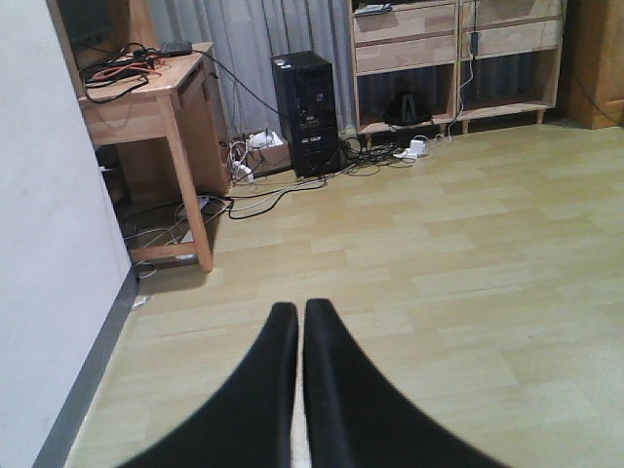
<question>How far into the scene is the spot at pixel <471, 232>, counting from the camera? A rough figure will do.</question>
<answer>192 centimetres or so.</answer>
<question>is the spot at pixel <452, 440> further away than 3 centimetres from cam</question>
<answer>Yes</answer>
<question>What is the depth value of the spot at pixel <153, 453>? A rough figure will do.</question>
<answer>The spot at pixel <153, 453> sits about 6 centimetres away.</answer>
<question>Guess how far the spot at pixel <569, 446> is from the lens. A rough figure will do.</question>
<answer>Roughly 106 centimetres from the viewpoint.</answer>
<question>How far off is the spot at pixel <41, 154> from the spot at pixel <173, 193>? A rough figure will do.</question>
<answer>Best guess: 133 centimetres.</answer>
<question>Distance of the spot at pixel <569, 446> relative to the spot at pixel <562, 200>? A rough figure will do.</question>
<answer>Straight line: 127 centimetres.</answer>
